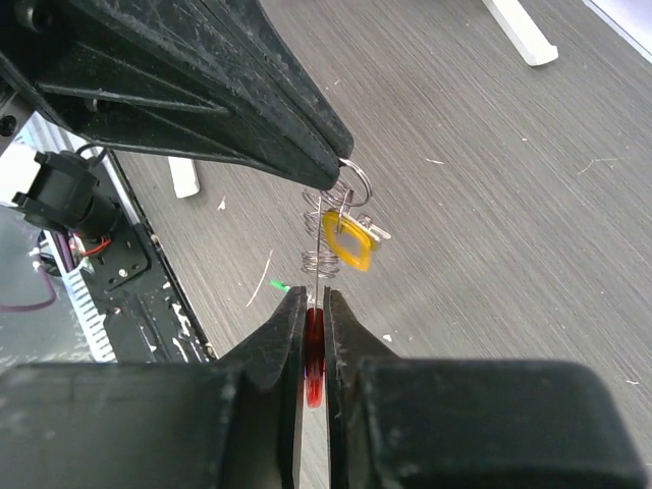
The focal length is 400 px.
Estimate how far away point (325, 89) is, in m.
0.581
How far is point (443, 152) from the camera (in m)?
0.537
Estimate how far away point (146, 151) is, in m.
0.121
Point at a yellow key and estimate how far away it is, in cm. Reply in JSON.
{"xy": [349, 241], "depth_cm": 15.2}
